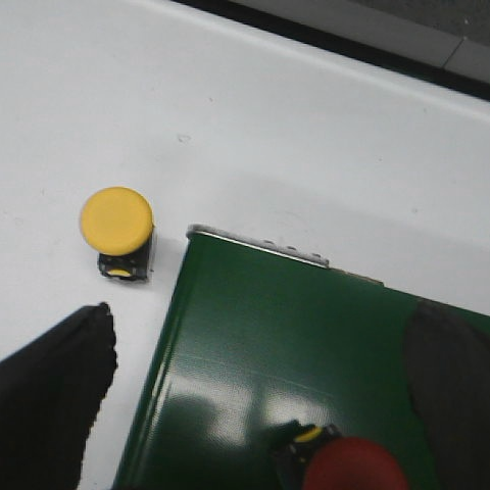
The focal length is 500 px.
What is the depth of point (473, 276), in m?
0.362
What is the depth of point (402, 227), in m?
0.369
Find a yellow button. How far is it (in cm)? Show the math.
Location: (115, 214)
Edges: (81, 221), (152, 221)
Apparent size = 152 - 81 = 71 px
Real size ≈ 3.7 cm
Distance from the camera = focal length × real size / apparent size = 500 × 3.7 / 71 = 26.1 cm
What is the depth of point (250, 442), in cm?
24.4
